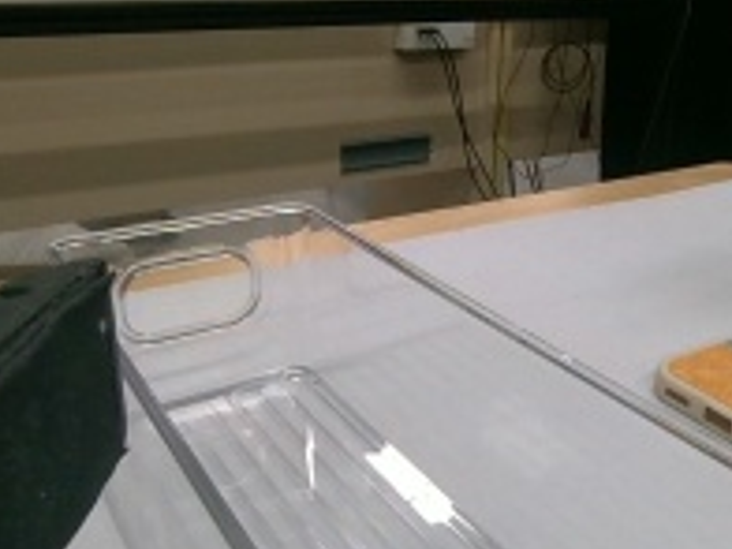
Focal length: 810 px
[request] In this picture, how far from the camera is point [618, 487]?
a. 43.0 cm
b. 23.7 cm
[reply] b
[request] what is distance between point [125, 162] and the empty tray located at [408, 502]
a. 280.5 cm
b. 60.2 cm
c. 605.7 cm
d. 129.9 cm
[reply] d
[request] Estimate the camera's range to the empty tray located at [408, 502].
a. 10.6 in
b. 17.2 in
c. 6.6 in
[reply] a
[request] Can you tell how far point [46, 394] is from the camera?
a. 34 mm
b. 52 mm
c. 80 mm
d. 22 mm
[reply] c
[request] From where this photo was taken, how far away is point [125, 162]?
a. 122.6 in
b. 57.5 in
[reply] b
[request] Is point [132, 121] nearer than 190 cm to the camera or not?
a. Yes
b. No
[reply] a
